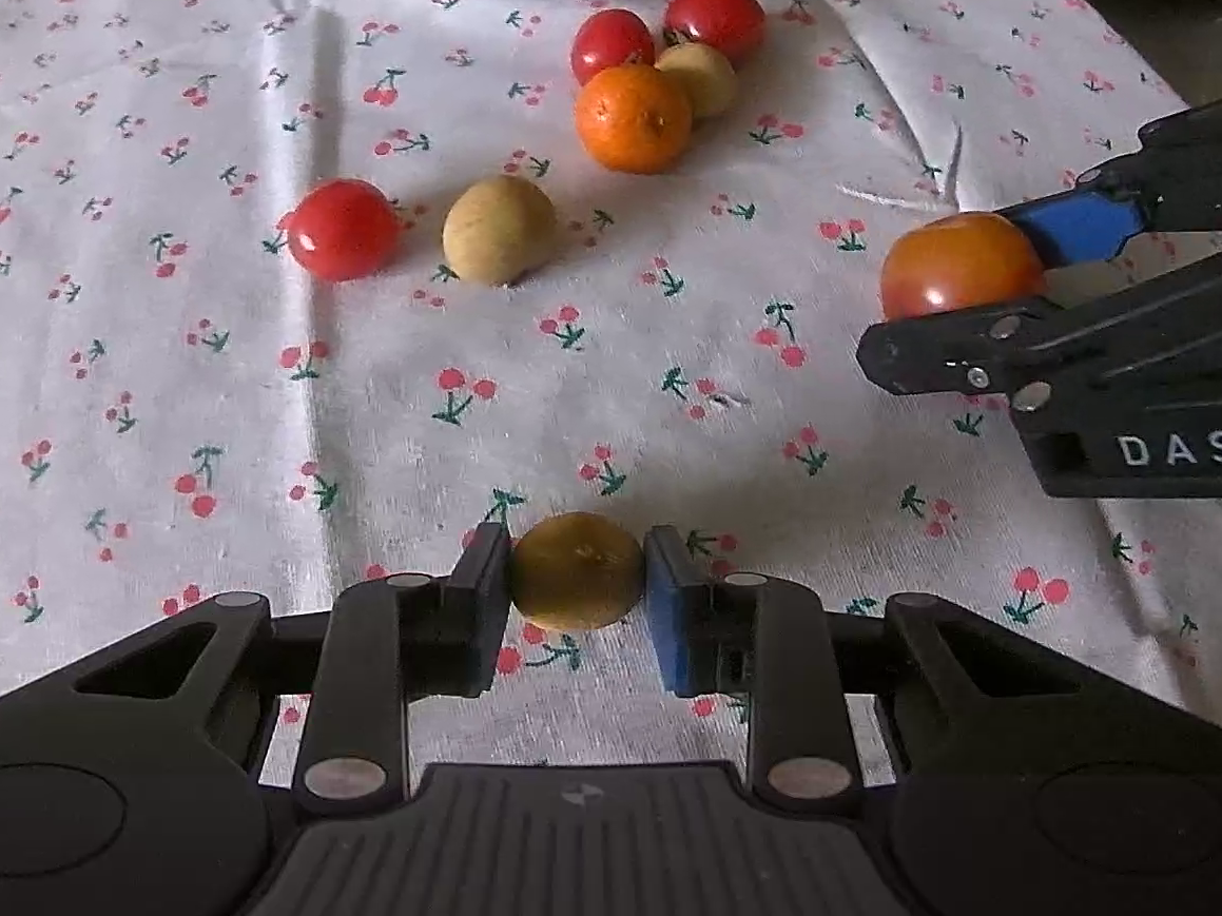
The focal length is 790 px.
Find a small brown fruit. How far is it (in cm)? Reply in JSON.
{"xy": [575, 568], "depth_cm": 13.5}
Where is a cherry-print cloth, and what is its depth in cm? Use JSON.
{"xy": [161, 339], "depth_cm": 19.8}
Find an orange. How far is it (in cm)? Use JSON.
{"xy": [633, 117], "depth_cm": 20.7}
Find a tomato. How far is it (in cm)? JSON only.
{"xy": [961, 265], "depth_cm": 16.5}
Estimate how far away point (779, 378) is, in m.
0.19
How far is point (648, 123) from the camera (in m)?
0.21
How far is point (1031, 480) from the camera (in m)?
0.17
